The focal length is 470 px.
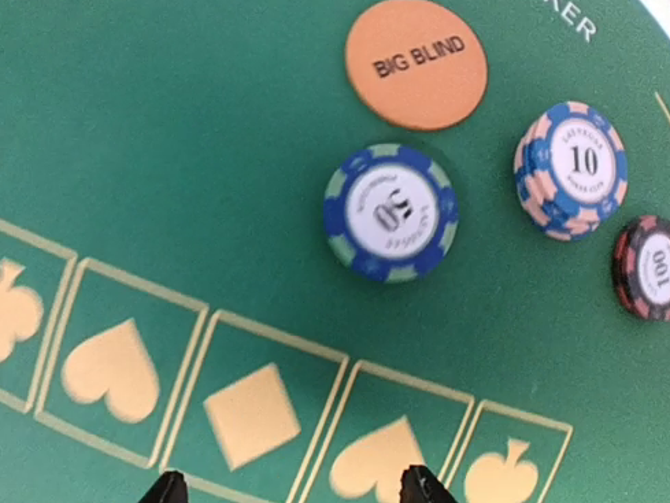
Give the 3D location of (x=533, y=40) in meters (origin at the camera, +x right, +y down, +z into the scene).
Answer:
(0.077, -0.080, 0.158)

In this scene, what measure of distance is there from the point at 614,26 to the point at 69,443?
0.869 ft

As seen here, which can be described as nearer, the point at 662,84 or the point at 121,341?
the point at 121,341

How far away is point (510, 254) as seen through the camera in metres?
0.15

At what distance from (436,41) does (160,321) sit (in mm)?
128

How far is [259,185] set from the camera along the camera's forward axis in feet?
0.46

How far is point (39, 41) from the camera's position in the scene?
0.13 m

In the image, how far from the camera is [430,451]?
0.14 m

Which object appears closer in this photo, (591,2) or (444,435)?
(444,435)

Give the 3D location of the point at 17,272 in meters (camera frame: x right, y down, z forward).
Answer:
(-0.102, 0.006, 0.127)

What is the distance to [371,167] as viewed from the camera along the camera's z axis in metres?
0.14

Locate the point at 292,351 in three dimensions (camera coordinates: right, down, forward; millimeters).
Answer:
(-13, 30, 139)

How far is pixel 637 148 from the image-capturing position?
16.3cm

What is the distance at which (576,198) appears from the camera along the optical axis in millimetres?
138

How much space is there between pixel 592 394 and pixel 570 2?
0.16 meters

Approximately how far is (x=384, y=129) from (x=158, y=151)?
71 mm

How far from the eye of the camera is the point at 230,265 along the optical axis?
138 millimetres

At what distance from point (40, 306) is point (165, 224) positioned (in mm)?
49

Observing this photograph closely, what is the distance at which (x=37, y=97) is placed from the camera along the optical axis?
5.16 inches

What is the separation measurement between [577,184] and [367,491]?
0.12m

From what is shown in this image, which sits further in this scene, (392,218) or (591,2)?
(591,2)
